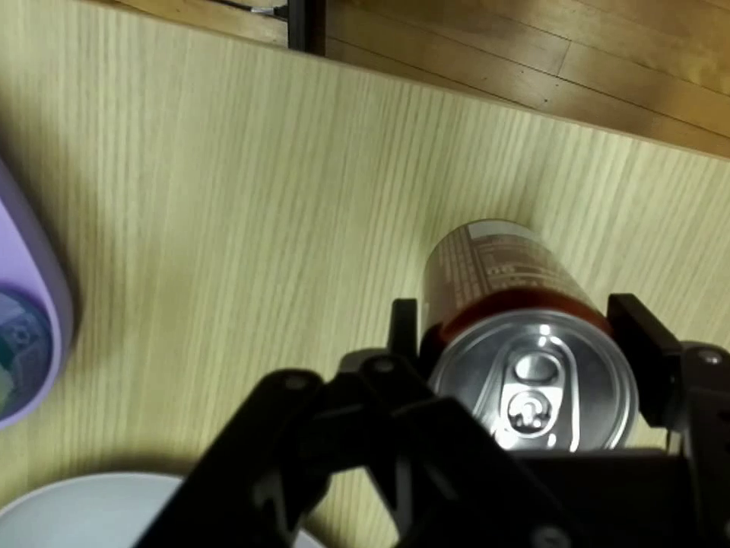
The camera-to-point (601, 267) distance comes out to 256 mm.
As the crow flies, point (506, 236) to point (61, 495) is 299 mm.
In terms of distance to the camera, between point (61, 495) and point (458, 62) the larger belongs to point (458, 62).
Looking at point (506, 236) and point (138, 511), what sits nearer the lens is point (506, 236).
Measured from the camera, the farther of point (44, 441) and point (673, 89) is point (673, 89).
